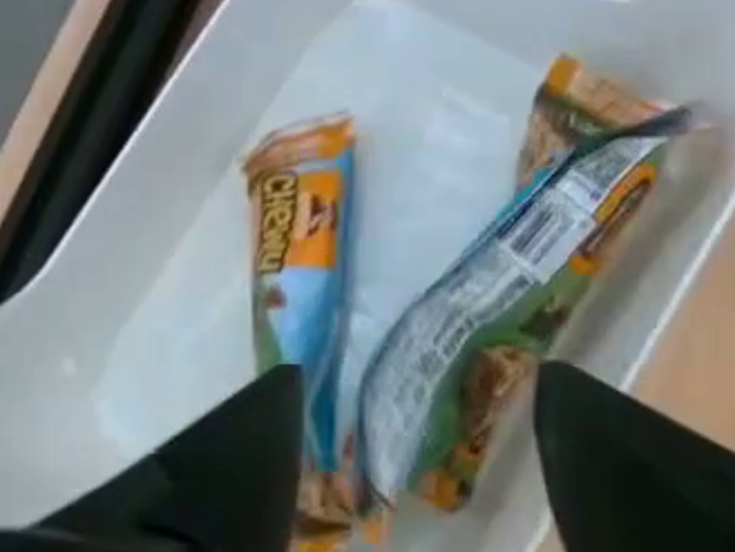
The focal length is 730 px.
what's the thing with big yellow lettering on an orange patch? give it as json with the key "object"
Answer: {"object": "wrapped chewy snack bar"}
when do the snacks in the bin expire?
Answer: can't tell from the photo
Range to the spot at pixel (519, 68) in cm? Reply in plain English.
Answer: About 23.6cm.
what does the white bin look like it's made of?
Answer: plastic, it seems
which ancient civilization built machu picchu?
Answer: the inca built machu picchu in the 15th century.
